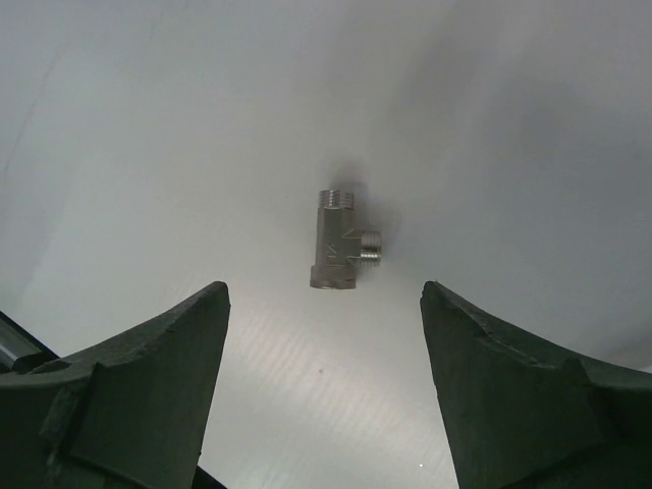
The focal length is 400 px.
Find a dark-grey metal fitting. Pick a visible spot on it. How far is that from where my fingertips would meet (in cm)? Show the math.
Where the fingertips would meet: pixel (324, 289), depth ≈ 14.9 cm
Dark-grey metal fitting: pixel (344, 247), depth ≈ 21.8 cm
Ahead = object depth - fingertip depth = 21.8 - 14.9 = 6.9 cm
Right of the fingertips ≈ 1.0 cm
Down from the fingertips ≈ -1.5 cm
Distance = sqrt(ahead^2 + right^2 + down^2) = sqrt(6.9^2 + 1.0^2 + (-1.5)^2) = 7.1 cm
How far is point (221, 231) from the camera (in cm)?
25.3
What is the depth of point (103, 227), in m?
0.273
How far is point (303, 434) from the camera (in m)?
0.241
